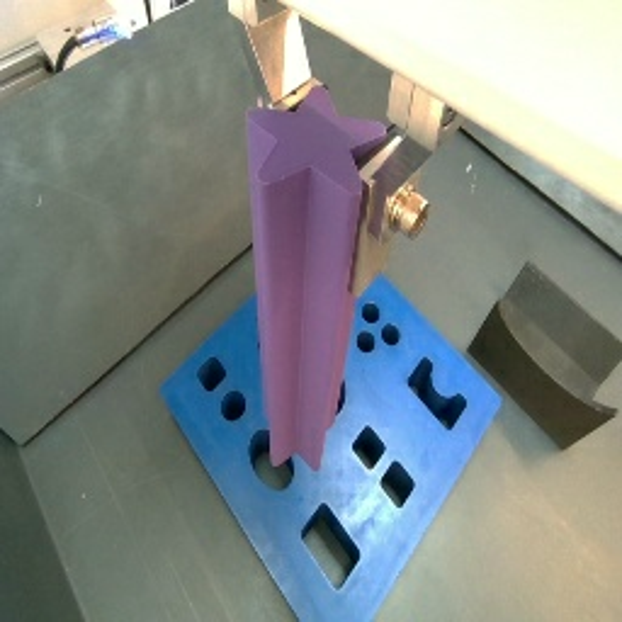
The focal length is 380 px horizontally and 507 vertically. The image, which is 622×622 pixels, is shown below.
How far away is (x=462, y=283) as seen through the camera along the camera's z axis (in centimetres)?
46.5

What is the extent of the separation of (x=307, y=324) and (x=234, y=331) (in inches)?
9.24

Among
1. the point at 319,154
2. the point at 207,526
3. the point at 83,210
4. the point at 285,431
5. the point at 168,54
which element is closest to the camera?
the point at 319,154

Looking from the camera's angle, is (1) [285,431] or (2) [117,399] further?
(2) [117,399]

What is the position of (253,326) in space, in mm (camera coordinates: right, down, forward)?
(-49, 10, 377)

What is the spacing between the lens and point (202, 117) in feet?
1.40

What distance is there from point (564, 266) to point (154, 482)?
517 millimetres

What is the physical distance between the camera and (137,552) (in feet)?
1.11

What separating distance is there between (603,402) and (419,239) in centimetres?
24.1

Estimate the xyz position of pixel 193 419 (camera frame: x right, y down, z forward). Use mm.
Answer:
(-98, 70, 337)

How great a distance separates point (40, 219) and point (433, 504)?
400 millimetres

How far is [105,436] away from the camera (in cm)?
38.0

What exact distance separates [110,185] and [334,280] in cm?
33.9

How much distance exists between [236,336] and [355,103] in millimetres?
325

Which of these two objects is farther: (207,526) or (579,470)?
(579,470)

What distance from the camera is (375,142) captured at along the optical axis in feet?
0.41

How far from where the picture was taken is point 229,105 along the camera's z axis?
44.1 centimetres

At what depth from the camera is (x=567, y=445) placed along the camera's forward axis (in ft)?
1.23

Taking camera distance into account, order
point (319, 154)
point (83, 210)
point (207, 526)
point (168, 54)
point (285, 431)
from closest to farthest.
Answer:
point (319, 154), point (285, 431), point (207, 526), point (83, 210), point (168, 54)

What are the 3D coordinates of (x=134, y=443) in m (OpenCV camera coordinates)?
(-0.168, 0.097, 0.377)

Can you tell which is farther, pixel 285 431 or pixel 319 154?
pixel 285 431

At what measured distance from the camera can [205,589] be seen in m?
0.33

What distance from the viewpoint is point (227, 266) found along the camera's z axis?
1.536 ft
